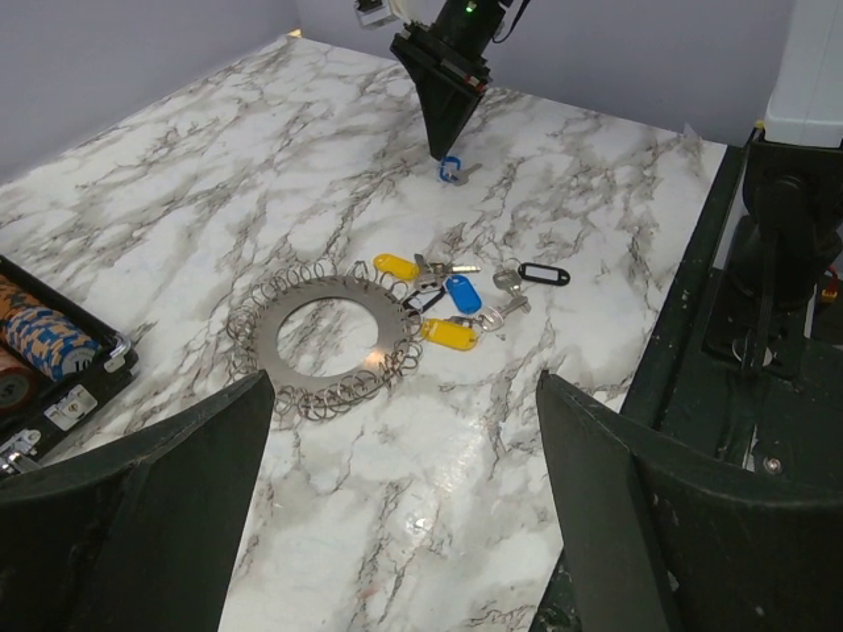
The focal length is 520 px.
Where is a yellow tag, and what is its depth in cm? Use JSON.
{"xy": [443, 332], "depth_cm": 43.5}
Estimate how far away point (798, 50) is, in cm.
33.0
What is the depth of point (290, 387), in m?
0.40
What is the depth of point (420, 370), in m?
0.41
